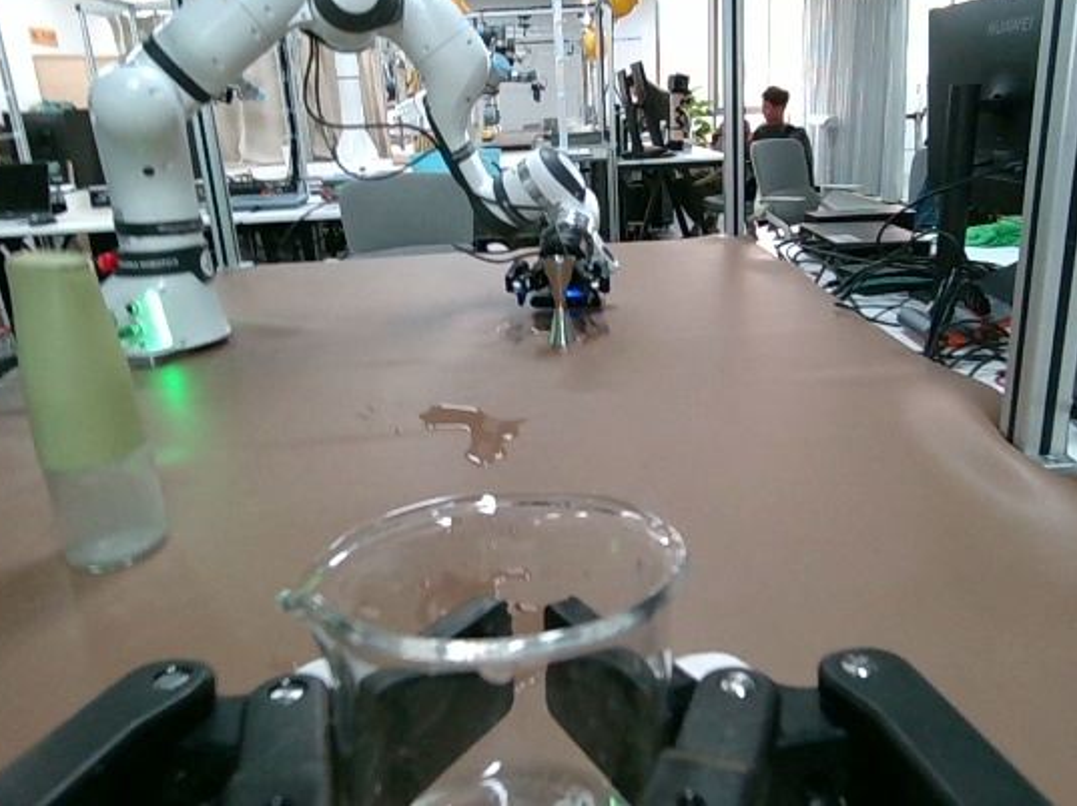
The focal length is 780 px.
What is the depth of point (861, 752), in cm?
9.5
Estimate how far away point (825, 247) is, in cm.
149.8
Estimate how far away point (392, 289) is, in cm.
147.0
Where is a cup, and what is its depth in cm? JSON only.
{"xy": [536, 686], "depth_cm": 9.6}
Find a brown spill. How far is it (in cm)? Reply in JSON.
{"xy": [488, 434], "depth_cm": 79.0}
